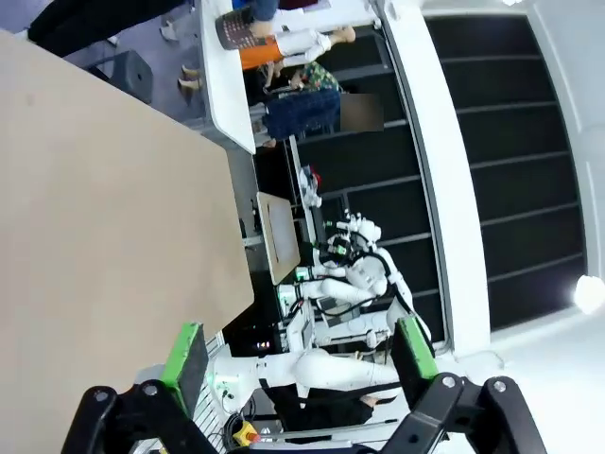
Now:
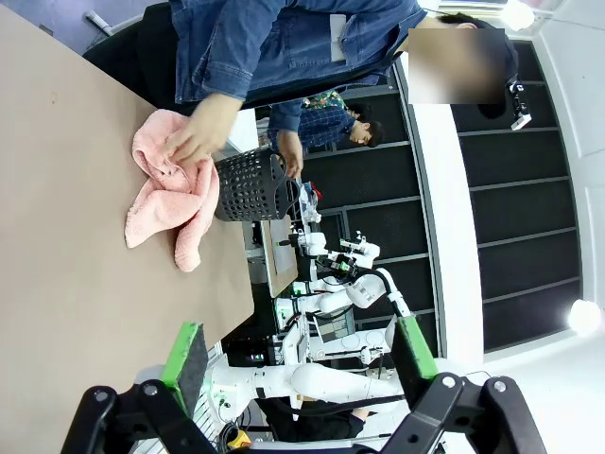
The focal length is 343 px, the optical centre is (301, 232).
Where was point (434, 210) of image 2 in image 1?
[435, 189]
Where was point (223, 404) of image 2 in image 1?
[226, 395]
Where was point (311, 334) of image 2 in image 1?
[316, 319]
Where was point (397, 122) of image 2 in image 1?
[394, 101]
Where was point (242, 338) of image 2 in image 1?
[246, 326]
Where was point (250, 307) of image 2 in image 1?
[250, 297]
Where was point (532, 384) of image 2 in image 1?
[540, 361]
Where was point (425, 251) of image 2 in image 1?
[428, 230]
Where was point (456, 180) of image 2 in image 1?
[455, 157]
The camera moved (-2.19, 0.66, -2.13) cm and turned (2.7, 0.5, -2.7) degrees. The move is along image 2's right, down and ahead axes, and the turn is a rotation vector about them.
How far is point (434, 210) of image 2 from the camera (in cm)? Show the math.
In image 1: (435, 189)
Lens distortion: too large to triangulate
Depth ≈ 411.8 cm
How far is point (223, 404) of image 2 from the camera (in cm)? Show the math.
In image 1: (226, 395)
Lens distortion: too large to triangulate
Depth ≈ 102.8 cm
